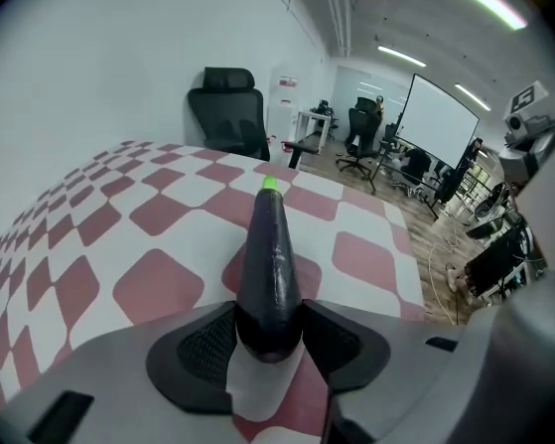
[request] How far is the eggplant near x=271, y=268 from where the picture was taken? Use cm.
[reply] roughly 9.9 centimeters
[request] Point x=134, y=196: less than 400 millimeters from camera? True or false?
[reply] true
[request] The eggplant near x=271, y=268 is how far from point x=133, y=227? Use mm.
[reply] roughly 187 millimeters
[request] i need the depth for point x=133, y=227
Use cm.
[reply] roughly 14.4 centimeters
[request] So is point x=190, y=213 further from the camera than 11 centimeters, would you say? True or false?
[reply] true
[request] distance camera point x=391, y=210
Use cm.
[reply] roughly 24.6 centimeters
